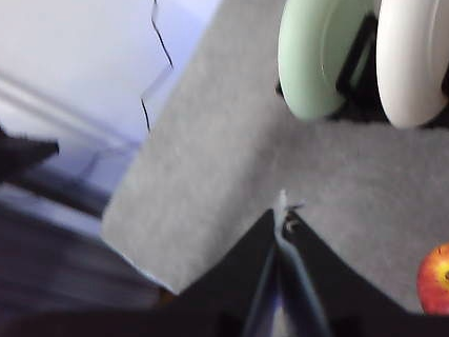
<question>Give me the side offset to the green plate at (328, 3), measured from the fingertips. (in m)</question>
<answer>right by 0.049 m</answer>
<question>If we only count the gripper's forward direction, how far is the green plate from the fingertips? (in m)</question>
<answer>0.389 m</answer>
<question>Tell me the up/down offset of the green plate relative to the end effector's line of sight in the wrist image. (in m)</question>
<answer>up by 0.016 m</answer>
